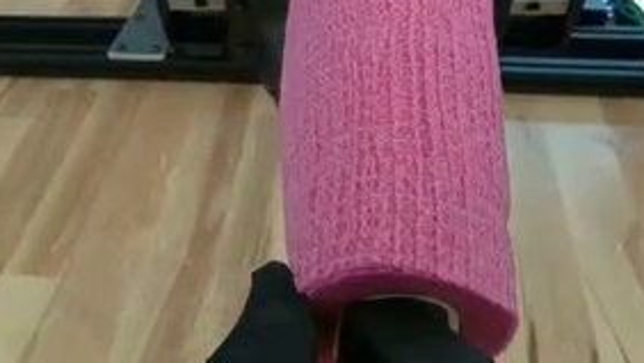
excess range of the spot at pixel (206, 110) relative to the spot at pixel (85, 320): 16.3 cm
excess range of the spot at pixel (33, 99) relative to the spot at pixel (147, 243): 13.1 cm
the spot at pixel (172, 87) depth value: 61.6 cm
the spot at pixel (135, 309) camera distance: 43.3 cm
